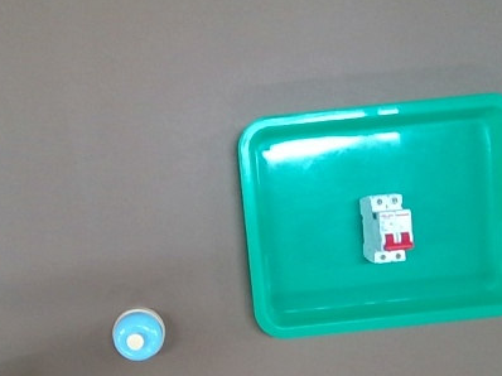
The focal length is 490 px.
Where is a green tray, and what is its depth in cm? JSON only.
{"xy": [448, 153], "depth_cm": 59.3}
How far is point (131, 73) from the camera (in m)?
0.587
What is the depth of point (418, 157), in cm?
59.4
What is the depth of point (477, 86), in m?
0.586
